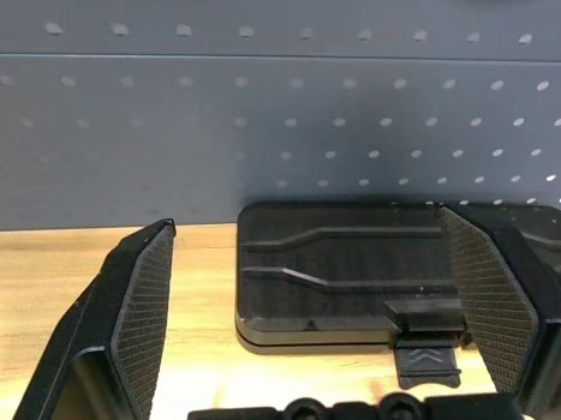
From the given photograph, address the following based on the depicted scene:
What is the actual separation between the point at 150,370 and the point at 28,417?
0.108ft

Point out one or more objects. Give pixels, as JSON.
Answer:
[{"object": "worktop", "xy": [24, 295]}]

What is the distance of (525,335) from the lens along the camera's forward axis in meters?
0.08

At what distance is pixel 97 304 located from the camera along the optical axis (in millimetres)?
88

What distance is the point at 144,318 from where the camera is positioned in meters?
0.10

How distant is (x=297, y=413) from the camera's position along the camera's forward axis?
65 millimetres

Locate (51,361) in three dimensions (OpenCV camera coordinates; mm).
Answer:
(-37, 25, 77)

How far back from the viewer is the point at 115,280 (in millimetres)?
95

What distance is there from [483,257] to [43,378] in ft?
0.29

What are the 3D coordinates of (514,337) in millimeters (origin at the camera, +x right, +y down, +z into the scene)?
(44, 24, 89)

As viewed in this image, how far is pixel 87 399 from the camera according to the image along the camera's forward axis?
0.261 feet

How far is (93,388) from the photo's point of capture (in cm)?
8.0

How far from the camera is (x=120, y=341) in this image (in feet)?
0.27
